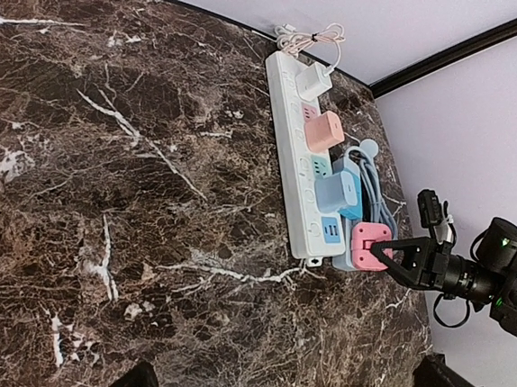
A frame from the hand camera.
With the gripper opened to 0.02 meters, will the pink plug at (x=322, y=130) fit between the fingers?

No

